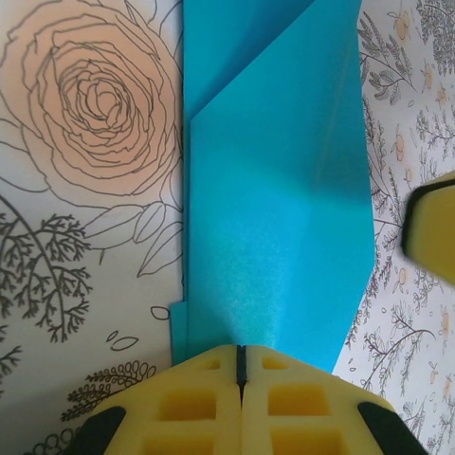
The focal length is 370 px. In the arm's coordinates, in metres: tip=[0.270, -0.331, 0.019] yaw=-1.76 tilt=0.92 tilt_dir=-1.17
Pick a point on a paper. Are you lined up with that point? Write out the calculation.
Paper: at (278, 209)
Going straight down, the gripper lands at: (222, 357)
Offset right in the image: about 0.013 m
Offset up in the image: about 0.039 m
Image right, in the arm's axes = (cos(yaw), sin(yaw)) = (cos(-1.76), sin(-1.76)) = (-0.188, -0.982)
Image up, in the arm's axes = (-sin(yaw), cos(yaw)) = (0.982, -0.188)
Move = offset right * image right + offset up * image up = 0.013 * (-0.188, -0.982) + 0.039 * (0.982, -0.188) = (0.036, -0.020) m
Goal = tip + move = (0.270, -0.331) + (0.036, -0.020) = (0.306, -0.351) m
Length of the move = sqrt(0.036^2 + (-0.020)^2) = 0.041 m
Lined up (within 0.02 m)? 0.041 >= 0.02, so no
